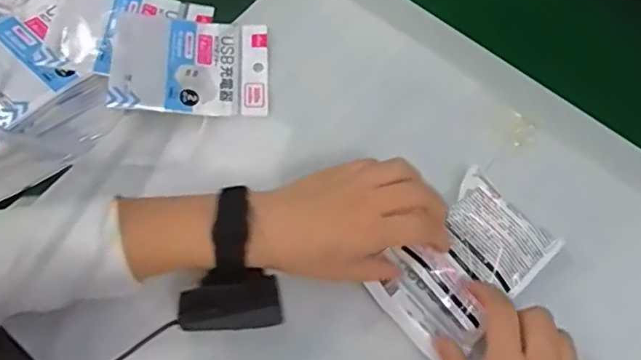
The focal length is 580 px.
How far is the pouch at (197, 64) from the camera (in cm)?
53.6
